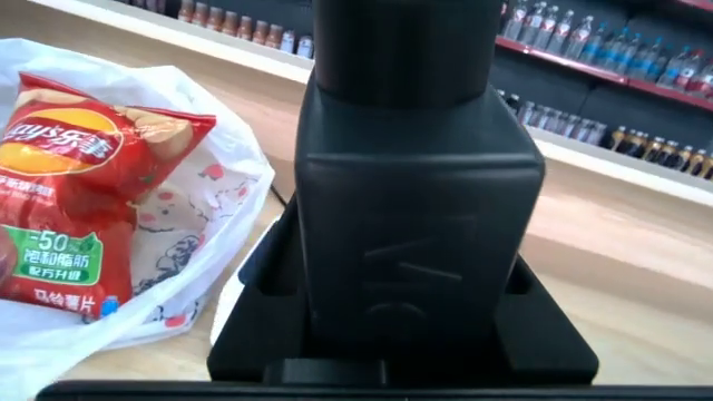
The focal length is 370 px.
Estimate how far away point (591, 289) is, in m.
0.501
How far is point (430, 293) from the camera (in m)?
0.065
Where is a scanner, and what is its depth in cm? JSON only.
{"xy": [397, 307], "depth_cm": 6.7}
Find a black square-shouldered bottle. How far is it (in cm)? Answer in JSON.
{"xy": [419, 163], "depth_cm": 5.1}
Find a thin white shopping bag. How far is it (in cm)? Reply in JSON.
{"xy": [198, 213], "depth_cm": 40.3}
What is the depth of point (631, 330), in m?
0.440
